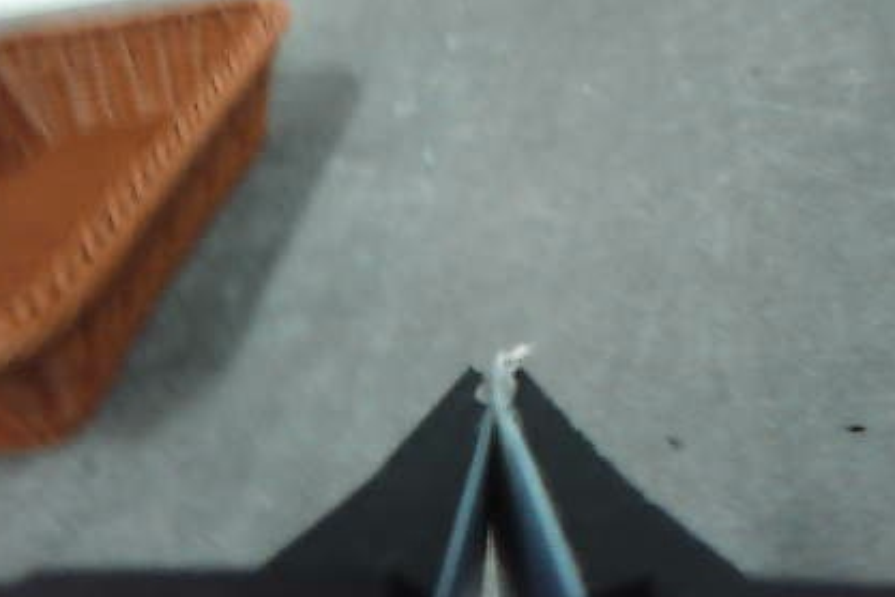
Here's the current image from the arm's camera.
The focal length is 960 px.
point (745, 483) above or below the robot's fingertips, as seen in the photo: Below.
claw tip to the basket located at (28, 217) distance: 0.411 m.
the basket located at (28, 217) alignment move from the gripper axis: Left by 0.231 m, down by 0.107 m.
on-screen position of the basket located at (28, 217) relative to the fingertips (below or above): Above.
